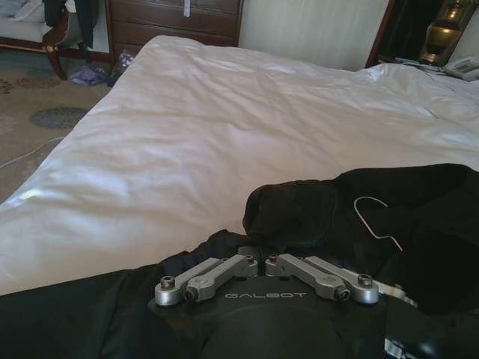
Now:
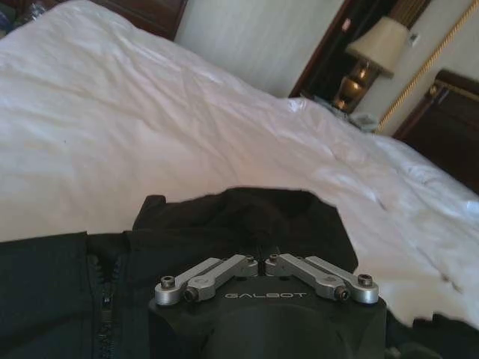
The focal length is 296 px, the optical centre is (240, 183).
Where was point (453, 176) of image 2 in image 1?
out of view
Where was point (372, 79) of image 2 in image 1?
[467, 16]
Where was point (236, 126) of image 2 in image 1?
[317, 109]
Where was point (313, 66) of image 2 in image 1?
[387, 26]
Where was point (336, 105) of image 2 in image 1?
[424, 60]
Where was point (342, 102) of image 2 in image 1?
[432, 55]
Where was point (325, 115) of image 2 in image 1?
[413, 75]
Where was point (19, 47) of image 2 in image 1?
[126, 90]
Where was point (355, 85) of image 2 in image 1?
[446, 30]
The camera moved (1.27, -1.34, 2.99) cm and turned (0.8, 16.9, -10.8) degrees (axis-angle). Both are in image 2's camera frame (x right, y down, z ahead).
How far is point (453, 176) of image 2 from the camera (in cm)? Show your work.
Match in image 1: out of view, so can't triangulate
Depth by eye ≈ 174.6 cm
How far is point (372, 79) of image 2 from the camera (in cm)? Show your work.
Match in image 1: (467, 16)
Lens distortion: small
With the camera's turn undone = (467, 16) rotated by (-0.8, -16.9, 10.8) degrees = (371, 78)
Shift in x = 371 − 372 = -1 px, too small to triangulate
Depth by eye ≈ 249.8 cm
